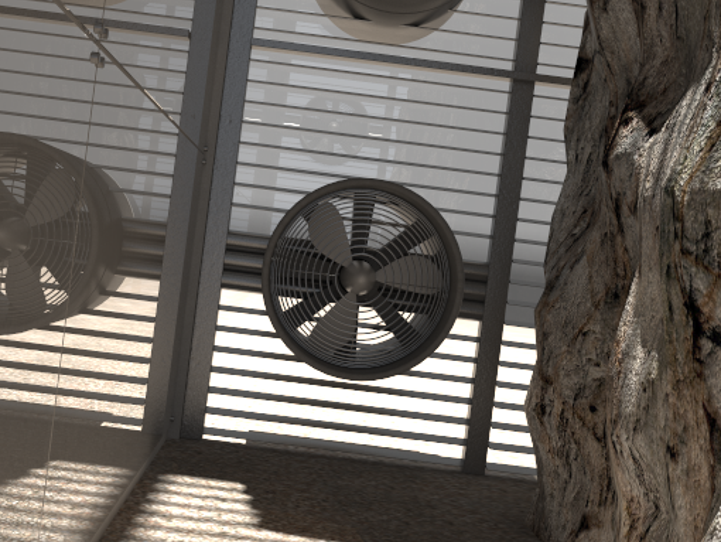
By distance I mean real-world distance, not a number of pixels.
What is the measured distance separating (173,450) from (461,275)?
2.84 meters

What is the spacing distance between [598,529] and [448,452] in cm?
358

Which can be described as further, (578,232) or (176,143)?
(578,232)

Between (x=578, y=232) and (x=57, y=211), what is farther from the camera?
(x=578, y=232)

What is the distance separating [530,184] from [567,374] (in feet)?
11.5

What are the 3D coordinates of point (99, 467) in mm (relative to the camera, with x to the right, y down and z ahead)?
(-1387, 1045, 6608)

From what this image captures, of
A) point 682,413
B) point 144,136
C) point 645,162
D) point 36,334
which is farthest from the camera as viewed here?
point 645,162

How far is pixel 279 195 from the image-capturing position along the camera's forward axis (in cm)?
1133

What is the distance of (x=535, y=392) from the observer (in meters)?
8.63

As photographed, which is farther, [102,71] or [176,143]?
[176,143]

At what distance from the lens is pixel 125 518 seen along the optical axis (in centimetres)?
781

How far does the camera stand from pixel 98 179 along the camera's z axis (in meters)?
5.38

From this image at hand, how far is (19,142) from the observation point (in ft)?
12.5

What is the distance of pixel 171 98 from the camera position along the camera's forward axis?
7.83 meters

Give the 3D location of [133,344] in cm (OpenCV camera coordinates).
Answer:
(-136, 44, 744)

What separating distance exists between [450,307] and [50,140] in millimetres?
6147

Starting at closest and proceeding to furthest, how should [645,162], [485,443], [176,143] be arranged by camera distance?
1. [645,162]
2. [176,143]
3. [485,443]

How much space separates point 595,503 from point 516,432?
11.4ft

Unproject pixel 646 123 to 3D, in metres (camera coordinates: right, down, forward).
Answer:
(1.69, -0.87, 7.52)

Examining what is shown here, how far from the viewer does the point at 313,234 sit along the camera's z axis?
10418 millimetres

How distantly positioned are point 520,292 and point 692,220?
18.7 feet

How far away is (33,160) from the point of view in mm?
4037

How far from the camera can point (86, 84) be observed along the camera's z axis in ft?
15.8
